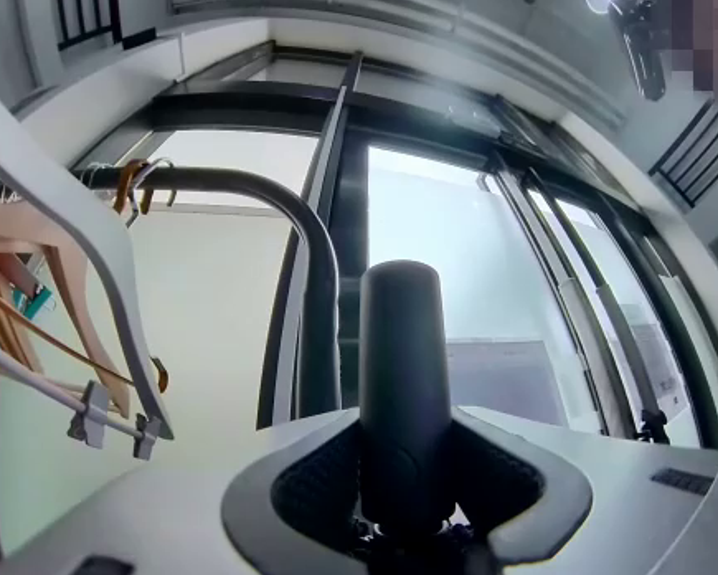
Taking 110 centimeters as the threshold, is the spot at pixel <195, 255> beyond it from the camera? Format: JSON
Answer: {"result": false}
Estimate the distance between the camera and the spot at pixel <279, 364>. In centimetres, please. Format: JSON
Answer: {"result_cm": 35.9}
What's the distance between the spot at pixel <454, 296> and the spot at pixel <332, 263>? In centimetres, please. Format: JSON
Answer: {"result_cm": 47.3}
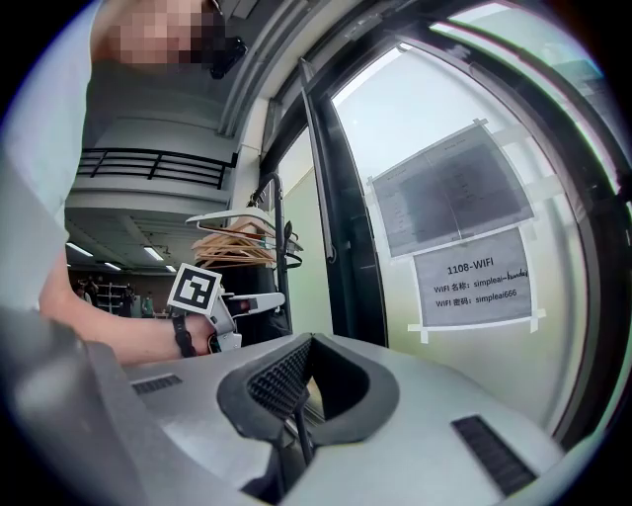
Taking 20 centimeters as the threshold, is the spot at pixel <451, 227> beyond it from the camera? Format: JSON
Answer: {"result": true}
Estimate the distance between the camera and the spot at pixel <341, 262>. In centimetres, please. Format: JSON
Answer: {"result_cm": 52.6}
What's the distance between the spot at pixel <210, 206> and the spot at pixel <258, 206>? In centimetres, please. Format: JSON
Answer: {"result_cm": 182.2}
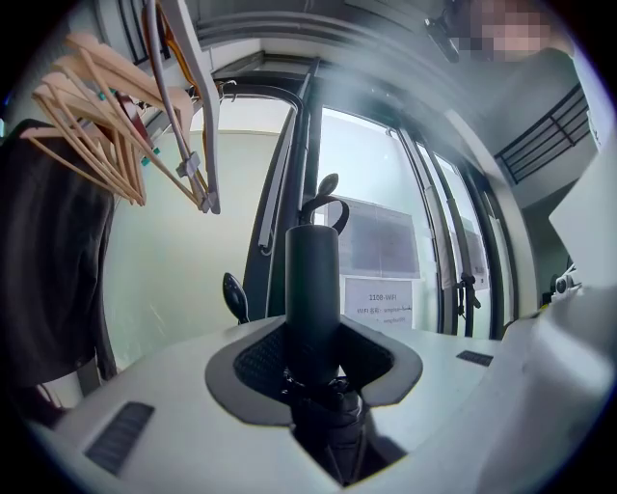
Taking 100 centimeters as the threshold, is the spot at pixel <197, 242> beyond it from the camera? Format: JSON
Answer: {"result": false}
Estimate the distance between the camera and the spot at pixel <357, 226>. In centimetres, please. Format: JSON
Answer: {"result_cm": 52.4}
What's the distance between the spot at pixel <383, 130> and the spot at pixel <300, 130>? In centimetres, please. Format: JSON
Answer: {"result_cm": 112.7}
